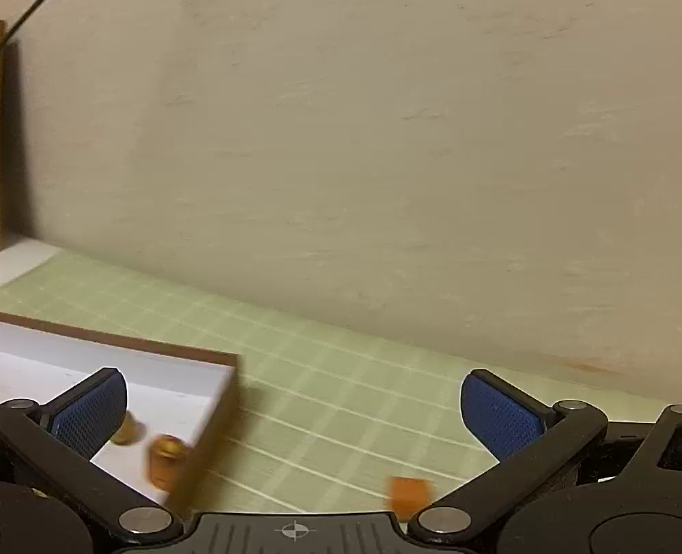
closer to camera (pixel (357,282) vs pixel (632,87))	pixel (632,87)
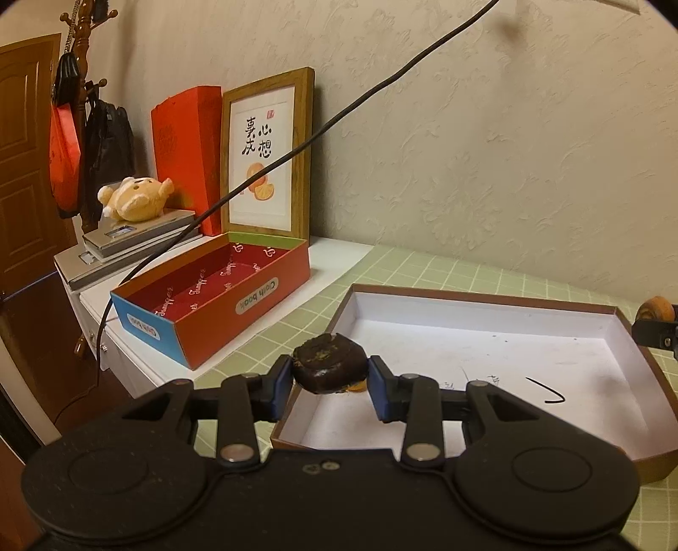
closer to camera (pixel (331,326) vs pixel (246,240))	pixel (331,326)
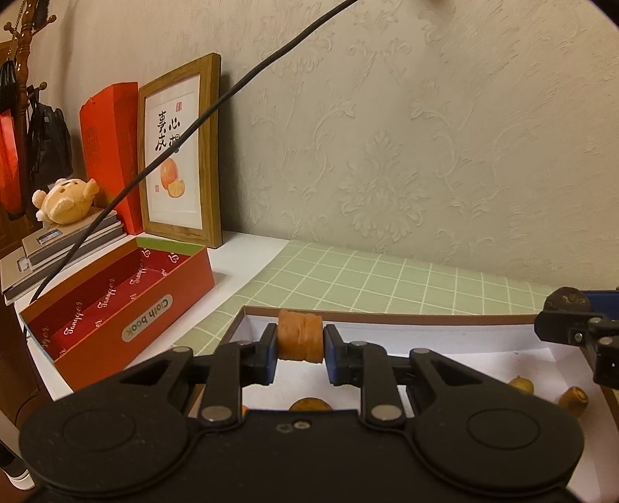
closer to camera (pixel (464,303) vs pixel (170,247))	pixel (464,303)
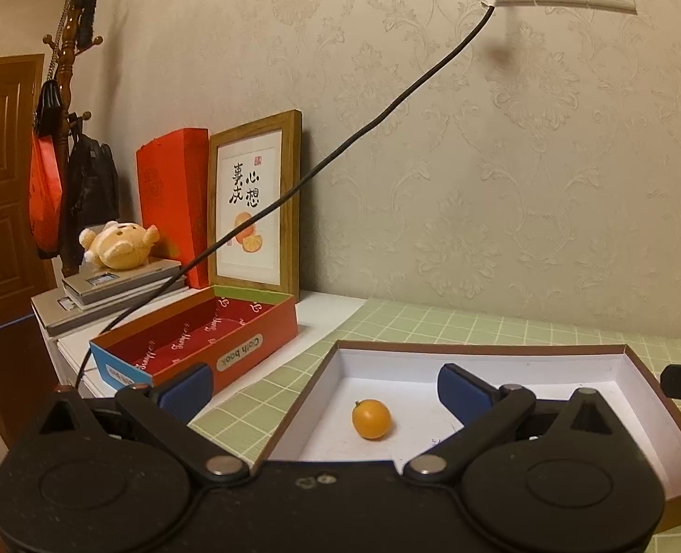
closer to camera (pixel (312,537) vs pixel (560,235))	pixel (312,537)
